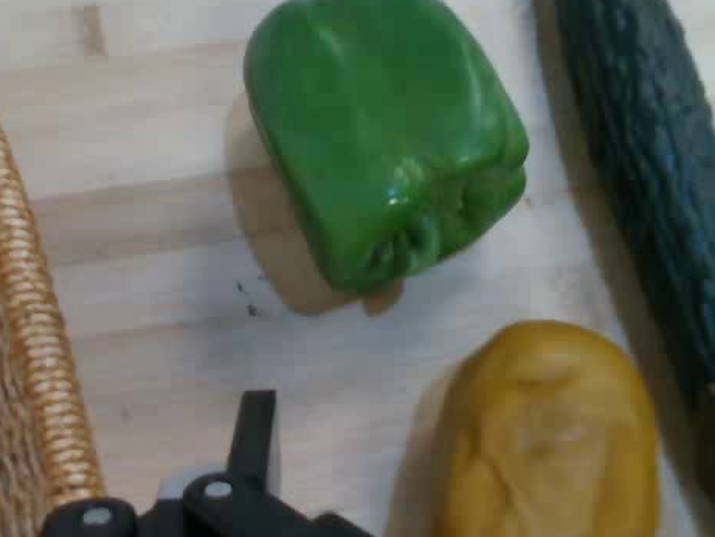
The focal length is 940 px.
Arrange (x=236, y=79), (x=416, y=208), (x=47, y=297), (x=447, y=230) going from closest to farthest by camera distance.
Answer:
1. (x=47, y=297)
2. (x=416, y=208)
3. (x=447, y=230)
4. (x=236, y=79)

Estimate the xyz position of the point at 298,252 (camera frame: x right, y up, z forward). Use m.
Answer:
(-0.019, 0.005, 0.298)

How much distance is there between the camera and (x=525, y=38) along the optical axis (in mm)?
324

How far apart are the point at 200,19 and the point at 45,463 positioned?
0.174m

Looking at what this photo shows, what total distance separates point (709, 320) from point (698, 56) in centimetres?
10.6

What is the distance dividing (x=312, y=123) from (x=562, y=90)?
107 mm

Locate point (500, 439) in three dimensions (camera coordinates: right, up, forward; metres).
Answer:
(0.037, -0.044, 0.246)

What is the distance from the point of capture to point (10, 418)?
268 millimetres

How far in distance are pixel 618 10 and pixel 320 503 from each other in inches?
6.78

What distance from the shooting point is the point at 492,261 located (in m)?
0.300

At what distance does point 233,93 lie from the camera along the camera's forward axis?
314 millimetres

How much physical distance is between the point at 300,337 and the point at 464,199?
0.068 metres

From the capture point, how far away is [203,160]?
0.306m

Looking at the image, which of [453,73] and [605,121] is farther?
[605,121]

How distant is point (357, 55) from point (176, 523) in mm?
160

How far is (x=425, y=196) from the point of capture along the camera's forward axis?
0.246 meters

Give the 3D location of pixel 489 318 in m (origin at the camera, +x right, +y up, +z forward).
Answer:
(0.041, -0.016, 0.294)

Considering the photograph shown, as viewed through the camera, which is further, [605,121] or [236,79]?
[236,79]

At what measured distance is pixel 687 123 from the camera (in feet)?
0.901

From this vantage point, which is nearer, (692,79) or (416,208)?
(416,208)

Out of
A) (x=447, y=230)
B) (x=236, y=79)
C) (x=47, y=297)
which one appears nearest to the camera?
(x=47, y=297)

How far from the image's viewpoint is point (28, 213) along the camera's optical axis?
221 mm

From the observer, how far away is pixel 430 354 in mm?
290
